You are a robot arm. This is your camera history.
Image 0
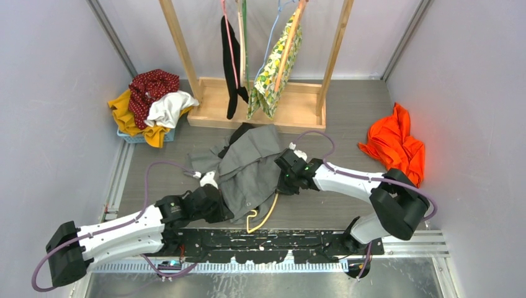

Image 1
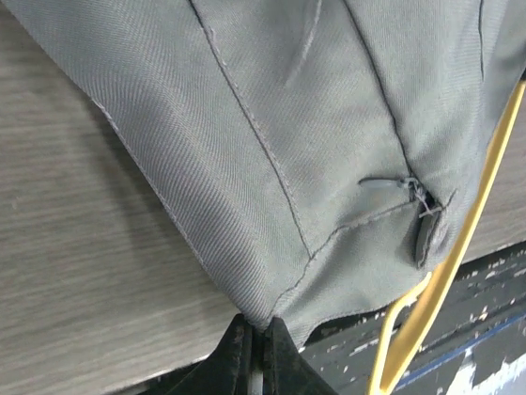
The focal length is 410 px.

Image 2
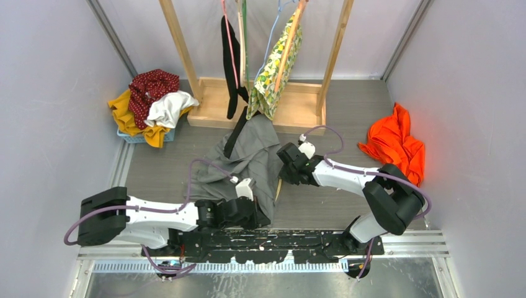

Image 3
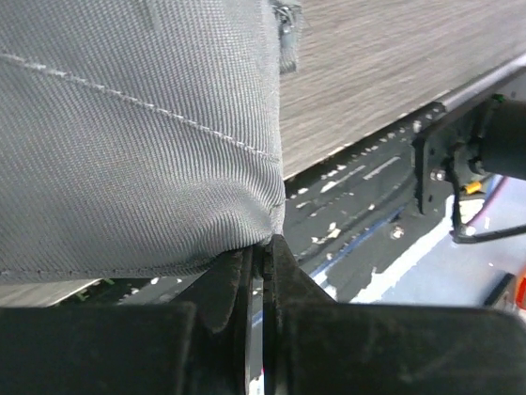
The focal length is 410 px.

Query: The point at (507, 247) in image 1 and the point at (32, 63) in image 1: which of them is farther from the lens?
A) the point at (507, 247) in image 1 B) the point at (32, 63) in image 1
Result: A)
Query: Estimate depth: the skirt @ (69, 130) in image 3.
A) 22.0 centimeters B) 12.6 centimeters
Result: B)
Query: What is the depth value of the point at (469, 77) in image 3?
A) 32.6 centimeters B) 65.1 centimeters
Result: A)
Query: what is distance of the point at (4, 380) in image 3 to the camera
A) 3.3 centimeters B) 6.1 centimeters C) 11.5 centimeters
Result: A)
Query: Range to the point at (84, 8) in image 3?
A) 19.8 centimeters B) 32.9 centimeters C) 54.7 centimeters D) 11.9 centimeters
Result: D)
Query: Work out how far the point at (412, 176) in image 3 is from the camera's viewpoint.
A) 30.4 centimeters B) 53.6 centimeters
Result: A)
